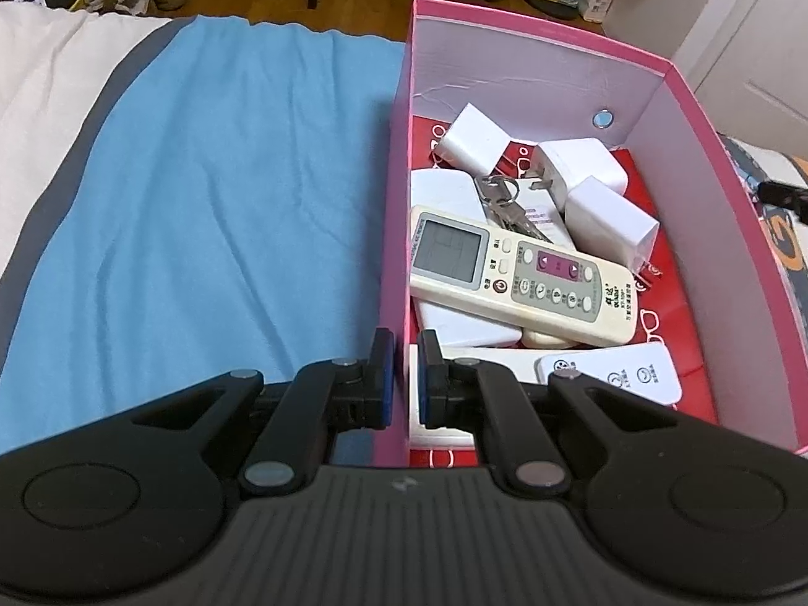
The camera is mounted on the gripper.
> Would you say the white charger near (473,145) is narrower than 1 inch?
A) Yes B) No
B
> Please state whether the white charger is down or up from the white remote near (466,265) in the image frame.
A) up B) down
A
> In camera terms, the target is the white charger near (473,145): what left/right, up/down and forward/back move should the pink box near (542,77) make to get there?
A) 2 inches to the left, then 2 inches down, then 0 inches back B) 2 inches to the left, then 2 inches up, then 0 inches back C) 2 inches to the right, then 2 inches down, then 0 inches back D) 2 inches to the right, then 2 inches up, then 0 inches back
A
